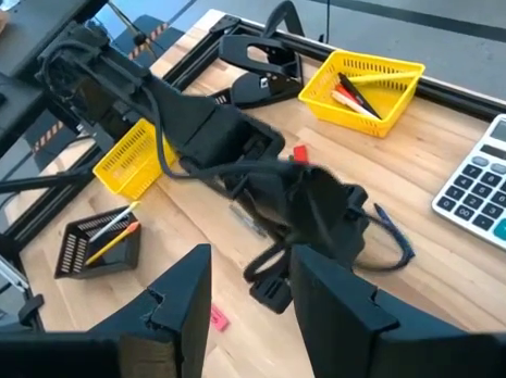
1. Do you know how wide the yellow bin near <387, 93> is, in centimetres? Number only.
15.6
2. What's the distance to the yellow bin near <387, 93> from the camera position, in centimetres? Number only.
56.4
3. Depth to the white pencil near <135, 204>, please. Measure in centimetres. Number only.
65.4
